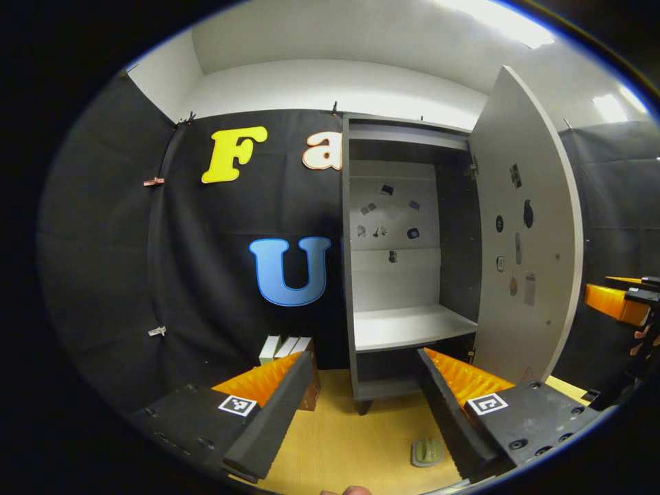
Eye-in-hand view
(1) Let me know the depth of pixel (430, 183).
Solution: Roughly 77.1 centimetres from the viewpoint.
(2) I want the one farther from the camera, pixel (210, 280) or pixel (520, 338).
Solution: Pixel (210, 280).
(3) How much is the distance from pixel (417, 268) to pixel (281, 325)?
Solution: Just about 61.2 centimetres.
